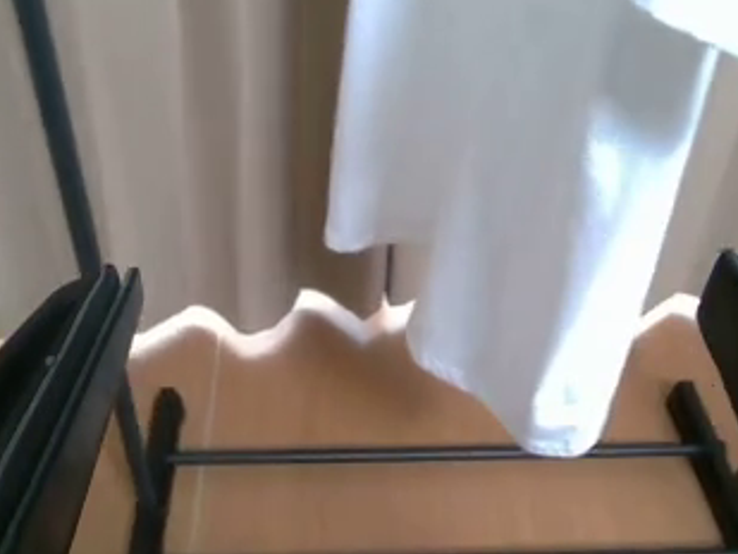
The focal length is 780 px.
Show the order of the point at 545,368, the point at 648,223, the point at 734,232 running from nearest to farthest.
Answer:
the point at 648,223 → the point at 545,368 → the point at 734,232

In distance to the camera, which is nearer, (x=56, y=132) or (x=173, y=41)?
(x=56, y=132)

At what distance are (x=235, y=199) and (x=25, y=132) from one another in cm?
28.6

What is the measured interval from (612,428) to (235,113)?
68.1 centimetres

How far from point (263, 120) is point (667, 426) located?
71.2 centimetres

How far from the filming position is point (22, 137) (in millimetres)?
1038

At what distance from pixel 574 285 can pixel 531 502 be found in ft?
1.68

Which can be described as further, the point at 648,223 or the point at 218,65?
the point at 218,65

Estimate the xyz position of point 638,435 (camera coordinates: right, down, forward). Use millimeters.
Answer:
(386, 226, 1109)

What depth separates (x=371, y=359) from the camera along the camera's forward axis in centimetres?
120.6

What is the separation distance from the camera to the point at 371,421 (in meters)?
1.11

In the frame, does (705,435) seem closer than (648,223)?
No

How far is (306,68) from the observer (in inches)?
39.08

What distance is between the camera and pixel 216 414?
111.4 cm

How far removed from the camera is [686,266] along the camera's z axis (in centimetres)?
126.4

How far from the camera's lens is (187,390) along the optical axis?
114.5 centimetres

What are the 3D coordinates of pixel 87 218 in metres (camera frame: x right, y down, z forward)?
(-0.249, -0.052, 0.691)

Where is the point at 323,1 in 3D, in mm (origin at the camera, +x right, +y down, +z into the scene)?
(-54, -327, 942)

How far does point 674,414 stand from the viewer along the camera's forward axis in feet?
3.71

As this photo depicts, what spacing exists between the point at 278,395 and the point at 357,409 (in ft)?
0.39

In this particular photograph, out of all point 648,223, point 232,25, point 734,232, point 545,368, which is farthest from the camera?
point 734,232

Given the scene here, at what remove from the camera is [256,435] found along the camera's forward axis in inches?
42.72

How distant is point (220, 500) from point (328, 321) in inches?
14.39
